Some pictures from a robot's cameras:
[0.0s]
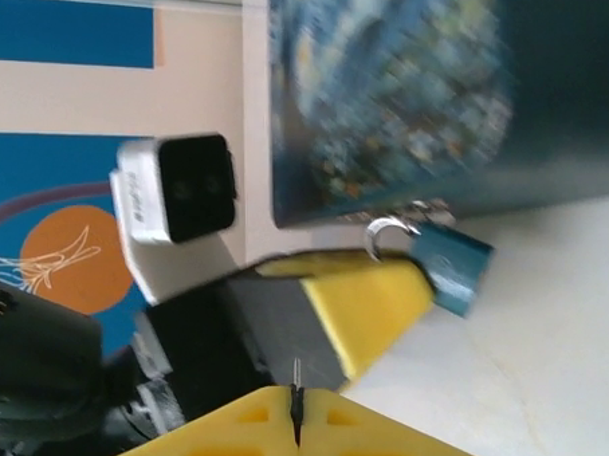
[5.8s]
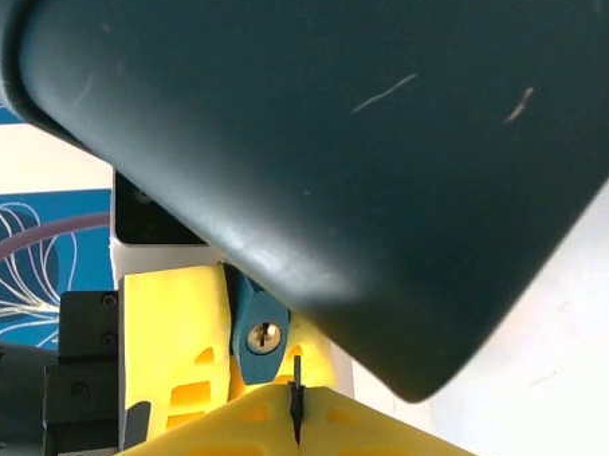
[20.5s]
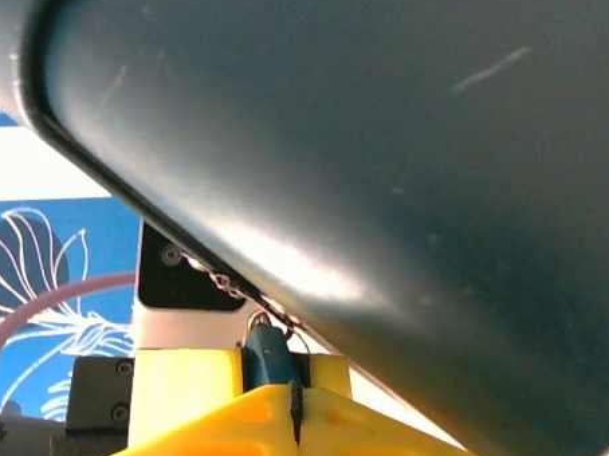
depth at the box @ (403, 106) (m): 0.048
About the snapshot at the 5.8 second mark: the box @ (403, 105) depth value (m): 0.055
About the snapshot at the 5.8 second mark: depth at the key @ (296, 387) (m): 0.089
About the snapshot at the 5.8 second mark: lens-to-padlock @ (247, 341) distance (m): 0.121
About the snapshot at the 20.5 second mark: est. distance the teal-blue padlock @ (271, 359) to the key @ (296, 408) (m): 0.027
